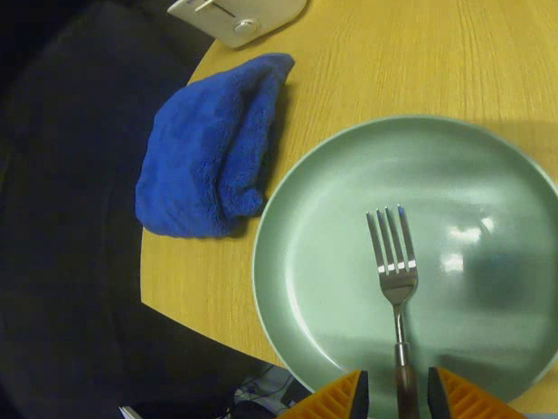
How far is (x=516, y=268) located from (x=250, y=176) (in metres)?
0.21

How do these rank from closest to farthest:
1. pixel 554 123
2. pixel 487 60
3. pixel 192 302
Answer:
pixel 554 123, pixel 487 60, pixel 192 302

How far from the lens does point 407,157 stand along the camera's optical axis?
173 millimetres

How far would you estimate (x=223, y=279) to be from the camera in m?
0.28

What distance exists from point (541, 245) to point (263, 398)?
53.81 inches

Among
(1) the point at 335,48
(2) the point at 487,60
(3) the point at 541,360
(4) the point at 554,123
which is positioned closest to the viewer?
(3) the point at 541,360

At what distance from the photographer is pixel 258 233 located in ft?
0.72

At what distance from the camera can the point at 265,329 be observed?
0.20m

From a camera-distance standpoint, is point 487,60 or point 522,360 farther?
point 487,60

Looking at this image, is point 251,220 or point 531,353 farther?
point 251,220

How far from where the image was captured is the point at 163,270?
37.7 cm

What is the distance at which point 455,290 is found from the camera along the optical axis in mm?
142

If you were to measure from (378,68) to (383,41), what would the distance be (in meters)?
0.05

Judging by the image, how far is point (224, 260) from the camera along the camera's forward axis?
0.948 ft

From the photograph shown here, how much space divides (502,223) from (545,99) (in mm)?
116

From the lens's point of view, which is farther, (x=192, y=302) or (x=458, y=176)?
(x=192, y=302)

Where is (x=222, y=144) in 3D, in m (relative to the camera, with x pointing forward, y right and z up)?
(0.232, -0.050, 0.060)

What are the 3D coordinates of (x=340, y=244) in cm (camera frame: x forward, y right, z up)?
(20.1, 4.3, -2.9)

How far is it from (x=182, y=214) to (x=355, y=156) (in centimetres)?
16.1

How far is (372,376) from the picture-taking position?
15.9cm

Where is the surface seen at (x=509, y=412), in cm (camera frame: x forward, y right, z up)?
(5.4, 7.4, -8.5)

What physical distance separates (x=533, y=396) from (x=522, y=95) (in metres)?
0.24

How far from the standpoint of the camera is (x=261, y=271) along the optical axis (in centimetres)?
22.0
